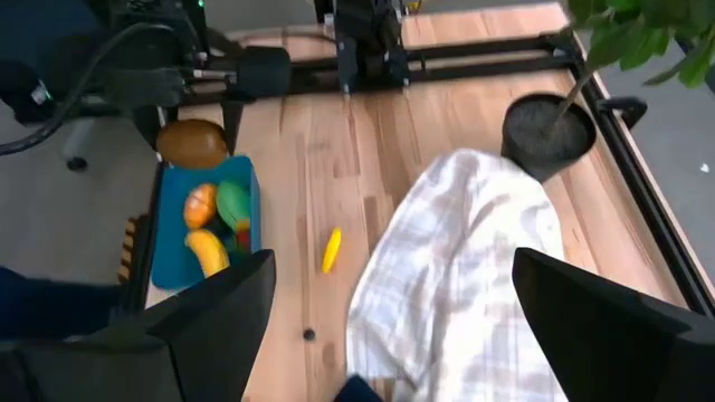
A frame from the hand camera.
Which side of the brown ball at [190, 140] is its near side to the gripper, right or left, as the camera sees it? Right.
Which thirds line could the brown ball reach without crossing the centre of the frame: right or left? Left.
